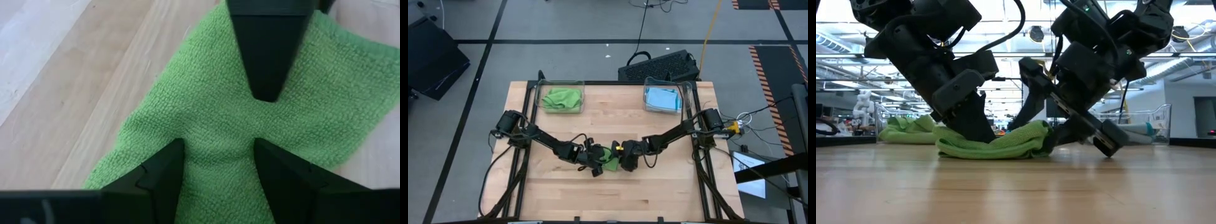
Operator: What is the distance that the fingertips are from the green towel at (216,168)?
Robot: 1.1 cm
